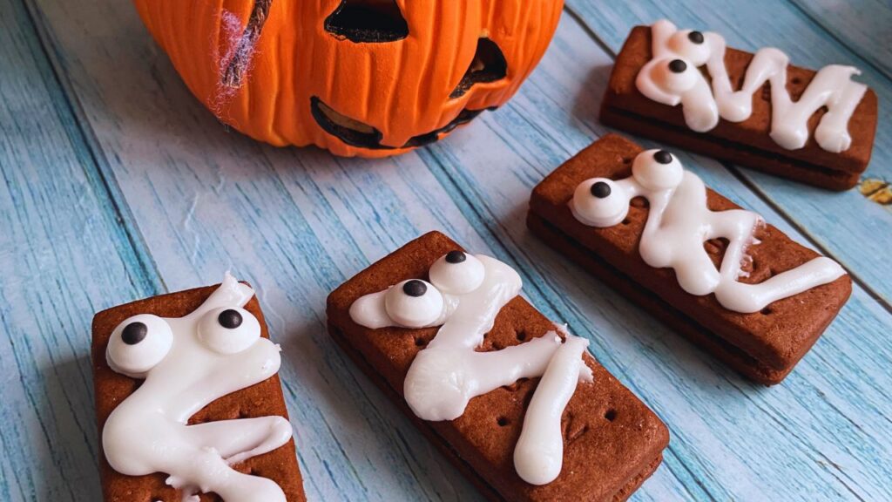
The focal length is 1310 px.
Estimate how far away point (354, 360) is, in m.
0.246
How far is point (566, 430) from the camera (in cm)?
22.5
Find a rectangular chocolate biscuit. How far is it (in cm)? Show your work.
Pixel: (661, 287)
Edges: (537, 185), (814, 343)
Span in pixels = √((814 - 537)² + (343 - 185)²) = 319 px
Real span ≈ 6.2 cm
Depth = focal length × real span / span in pixels = 1310 × 6.2 / 319 = 25.5 cm
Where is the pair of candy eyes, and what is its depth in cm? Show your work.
Pixel: (158, 338)
Edges: (107, 351), (259, 324)
Span in pixels = √((259 - 107)² + (351 - 324)²) = 154 px
Real span ≈ 2.7 cm
Depth = focal length × real span / span in pixels = 1310 × 2.7 / 154 = 23.0 cm
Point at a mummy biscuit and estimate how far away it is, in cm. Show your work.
Pixel: (494, 377)
Edges: (358, 275), (638, 485)
Span in pixels = √((638 - 358)² + (485 - 275)²) = 350 px
Real span ≈ 6.2 cm
Depth = focal length × real span / span in pixels = 1310 × 6.2 / 350 = 23.2 cm
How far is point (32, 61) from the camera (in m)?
0.292
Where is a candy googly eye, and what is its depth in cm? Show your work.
Pixel: (138, 345)
Edges: (111, 366), (167, 323)
Span in pixels = √((167 - 111)² + (366 - 323)²) = 71 px
Real span ≈ 1.2 cm
Depth = focal length × real span / span in pixels = 1310 × 1.2 / 71 = 22.1 cm
